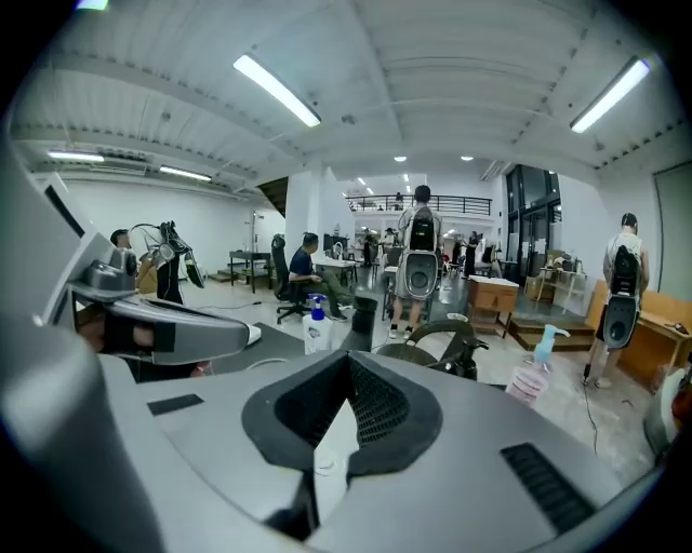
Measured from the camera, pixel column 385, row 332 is 200.9 centimeters away.
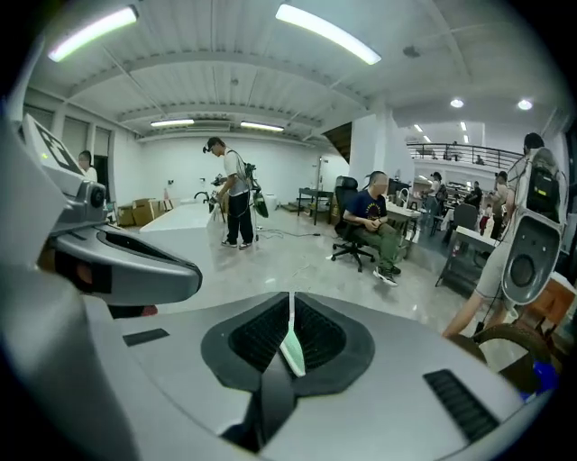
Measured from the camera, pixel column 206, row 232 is 121.8 centimeters away.
